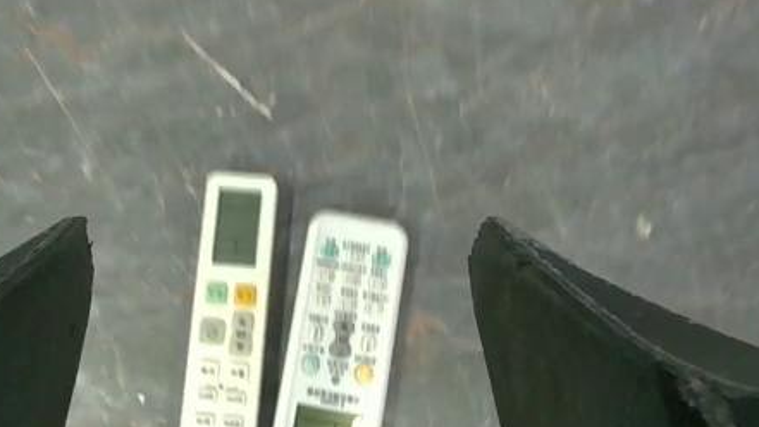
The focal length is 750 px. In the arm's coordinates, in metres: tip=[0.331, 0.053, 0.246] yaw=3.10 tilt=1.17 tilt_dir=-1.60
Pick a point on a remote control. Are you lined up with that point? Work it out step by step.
Remote control: pixel (338, 360)
Going straight down, the gripper lands at: (303, 307)
Gap right in the picture ≈ 0.016 m
Gap up in the picture ≈ -0.024 m
Picture right, in the arm's axes = (cos(yaw), sin(yaw)) = (cos(3.10), sin(3.10)) = (-0.999, 0.042)
Picture up, in the arm's axes = (-sin(yaw), cos(yaw)) = (-0.042, -0.999)
Move = gap right * picture right + gap up * picture up = 0.016 * (-0.999, 0.042) + (-0.024) * (-0.042, -0.999) = (-0.015, 0.025) m
Goal = tip + move = (0.331, 0.053) + (-0.015, 0.025) = (0.316, 0.078) m
Length of the move = sqrt((-0.015)^2 + 0.025^2) = 0.029 m
Lined up (within 0.02 m)? 0.029 >= 0.02, so no
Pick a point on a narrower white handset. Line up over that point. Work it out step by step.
Narrower white handset: pixel (231, 334)
Going straight down, the gripper lands at: (303, 307)
Gap right in the picture ≈ -0.035 m
Gap up in the picture ≈ -0.012 m
Picture right, in the arm's axes = (cos(yaw), sin(yaw)) = (cos(3.10), sin(3.10)) = (-0.999, 0.042)
Picture up, in the arm's axes = (-sin(yaw), cos(yaw)) = (-0.042, -0.999)
Move = gap right * picture right + gap up * picture up = -0.035 * (-0.999, 0.042) + (-0.012) * (-0.042, -0.999) = (0.035, 0.011) m
Goal = tip + move = (0.331, 0.053) + (0.035, 0.011) = (0.366, 0.064) m
Length of the move = sqrt(0.035^2 + 0.011^2) = 0.037 m
Lined up before the move (within 0.02 m)? 0.037 >= 0.02, so no
